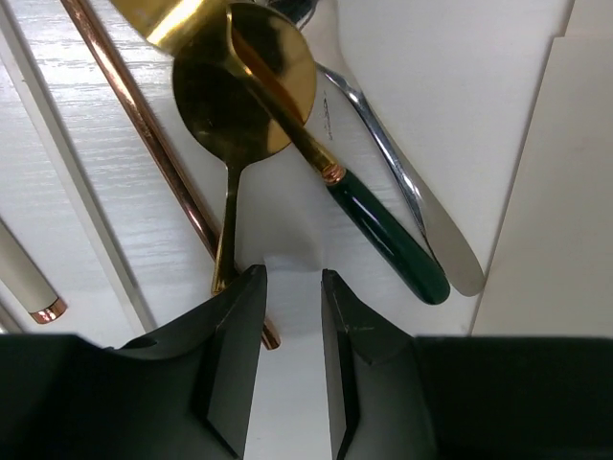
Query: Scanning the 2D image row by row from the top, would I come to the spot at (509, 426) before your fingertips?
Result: no
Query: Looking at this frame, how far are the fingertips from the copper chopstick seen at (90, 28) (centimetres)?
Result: roughly 10.2 cm
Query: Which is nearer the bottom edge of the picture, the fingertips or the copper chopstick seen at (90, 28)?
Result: the fingertips
